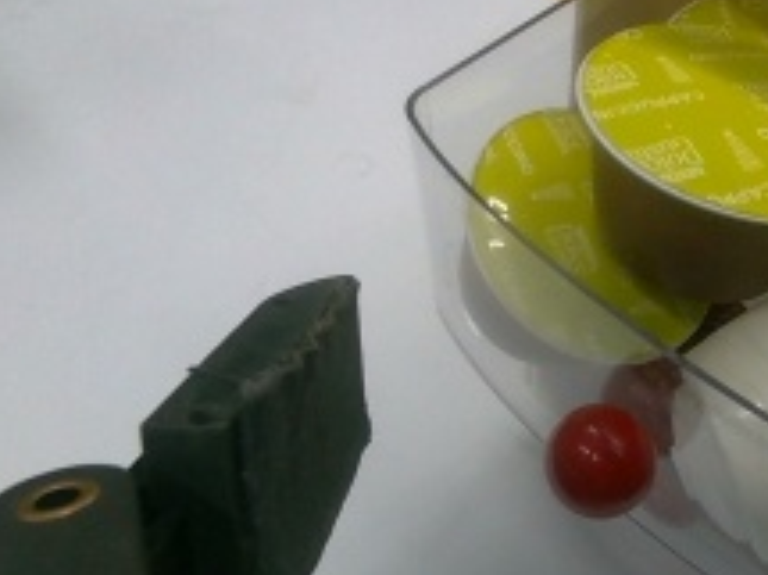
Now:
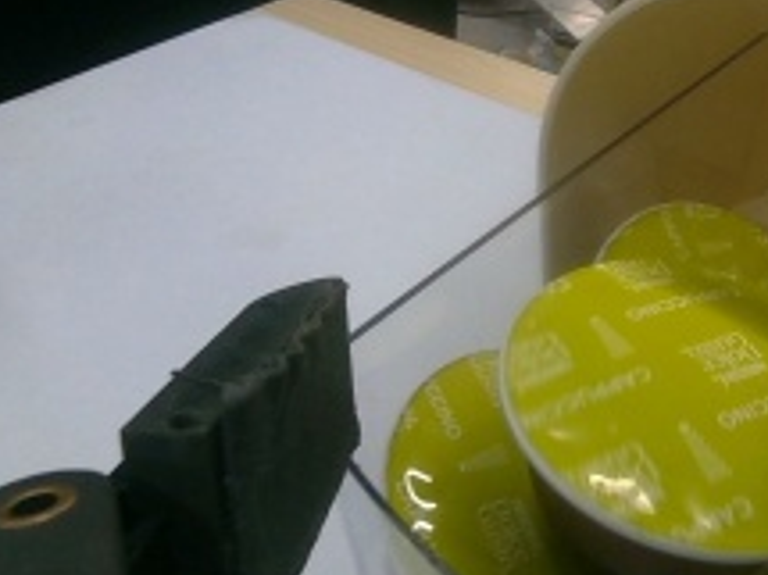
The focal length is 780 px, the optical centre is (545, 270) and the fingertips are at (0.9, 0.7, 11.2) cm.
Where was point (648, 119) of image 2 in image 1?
out of view
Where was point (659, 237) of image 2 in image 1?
[714, 16]
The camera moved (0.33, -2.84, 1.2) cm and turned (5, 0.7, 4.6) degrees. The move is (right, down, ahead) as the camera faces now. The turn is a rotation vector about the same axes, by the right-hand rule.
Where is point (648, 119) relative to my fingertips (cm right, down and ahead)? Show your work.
Same point in image 1: out of view, so can't triangulate
Depth: about 16.8 cm
Right of the camera = (x - centre x) * depth / focal length = (648 - 545) * 16.8 / 780 = 2.2 cm
Down from the camera = (y - centre y) * depth / focal length = (119 - 270) * 16.8 / 780 = -3.3 cm
From the fingertips = (right, down, depth) - fingertips = (2.2, -3.3, 16.8) - (0.9, 0.7, 11.2) = (1.3, -4.0, 5.6) cm
Between the fingers? no
